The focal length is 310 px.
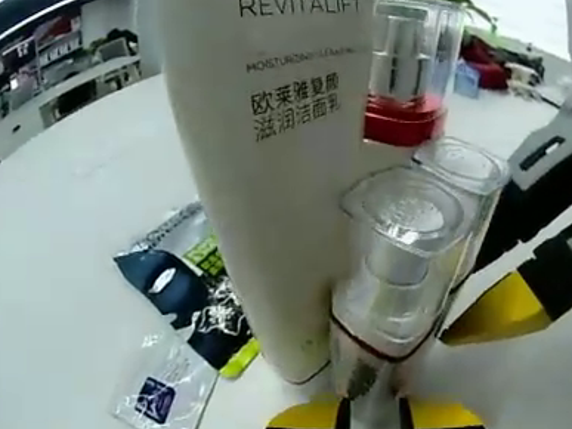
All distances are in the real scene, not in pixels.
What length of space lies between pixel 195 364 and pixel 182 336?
22 millimetres

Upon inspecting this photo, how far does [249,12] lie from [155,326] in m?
0.190

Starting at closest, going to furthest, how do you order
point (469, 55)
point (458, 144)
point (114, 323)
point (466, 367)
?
point (458, 144) → point (466, 367) → point (114, 323) → point (469, 55)

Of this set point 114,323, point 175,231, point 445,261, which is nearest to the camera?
point 445,261

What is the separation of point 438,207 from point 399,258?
0.052 feet

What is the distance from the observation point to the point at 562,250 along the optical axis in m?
0.080

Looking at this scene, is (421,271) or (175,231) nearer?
(421,271)

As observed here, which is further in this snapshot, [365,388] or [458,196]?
[365,388]

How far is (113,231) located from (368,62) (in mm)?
278

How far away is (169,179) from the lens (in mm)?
329

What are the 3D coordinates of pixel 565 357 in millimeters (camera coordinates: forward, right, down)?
(125, 177, 88)

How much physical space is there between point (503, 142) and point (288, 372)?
0.447 meters

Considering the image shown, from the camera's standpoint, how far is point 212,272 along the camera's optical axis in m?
0.212

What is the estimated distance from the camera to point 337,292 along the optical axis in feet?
0.283

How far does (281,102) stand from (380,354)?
0.070 metres

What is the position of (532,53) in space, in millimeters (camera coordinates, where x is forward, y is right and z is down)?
(995, 1064, -836)

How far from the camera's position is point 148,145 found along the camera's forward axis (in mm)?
417

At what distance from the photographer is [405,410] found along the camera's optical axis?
3.24 inches

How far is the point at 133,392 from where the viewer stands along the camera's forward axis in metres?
0.148

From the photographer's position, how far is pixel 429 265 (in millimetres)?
64

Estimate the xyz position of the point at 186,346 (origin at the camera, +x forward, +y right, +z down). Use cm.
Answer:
(17.0, -6.3, 7.5)

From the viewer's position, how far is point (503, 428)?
10.5 cm

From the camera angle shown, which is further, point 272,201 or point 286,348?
point 286,348
